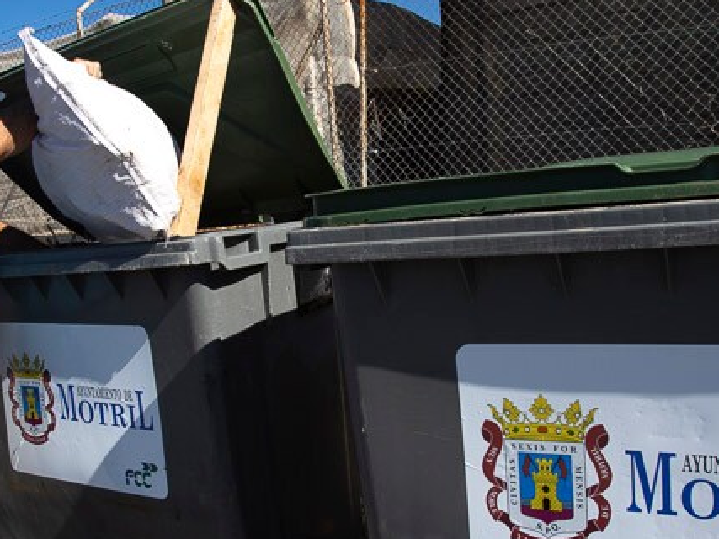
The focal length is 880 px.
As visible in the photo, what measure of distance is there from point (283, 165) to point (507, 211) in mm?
1794

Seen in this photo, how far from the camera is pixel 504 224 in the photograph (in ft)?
5.68

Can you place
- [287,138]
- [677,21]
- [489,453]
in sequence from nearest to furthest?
[489,453], [287,138], [677,21]

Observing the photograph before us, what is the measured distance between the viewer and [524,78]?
635 centimetres

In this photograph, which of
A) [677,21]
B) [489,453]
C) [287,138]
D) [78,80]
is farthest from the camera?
[677,21]

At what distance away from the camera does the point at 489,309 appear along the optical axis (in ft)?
5.94

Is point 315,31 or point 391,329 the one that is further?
point 315,31

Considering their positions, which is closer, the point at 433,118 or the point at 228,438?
the point at 228,438

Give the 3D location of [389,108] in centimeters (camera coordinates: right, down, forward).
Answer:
(24, -127, 706)

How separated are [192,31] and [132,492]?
148cm

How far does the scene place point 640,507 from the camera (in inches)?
67.3

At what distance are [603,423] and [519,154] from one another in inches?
196

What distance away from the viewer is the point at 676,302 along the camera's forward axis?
5.31 feet

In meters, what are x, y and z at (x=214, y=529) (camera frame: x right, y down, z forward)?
(-0.42, 0.76, 2.52)

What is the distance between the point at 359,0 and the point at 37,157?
3996mm

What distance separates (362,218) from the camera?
1.97 metres

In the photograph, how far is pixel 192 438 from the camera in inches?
98.4

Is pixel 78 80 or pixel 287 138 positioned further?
pixel 287 138

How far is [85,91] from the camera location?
2305mm

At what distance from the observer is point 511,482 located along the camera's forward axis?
5.99 ft

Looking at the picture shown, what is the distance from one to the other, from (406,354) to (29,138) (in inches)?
49.5

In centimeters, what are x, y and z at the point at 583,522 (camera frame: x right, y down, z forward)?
(46, 52, 177)

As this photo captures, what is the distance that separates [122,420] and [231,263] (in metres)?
0.64
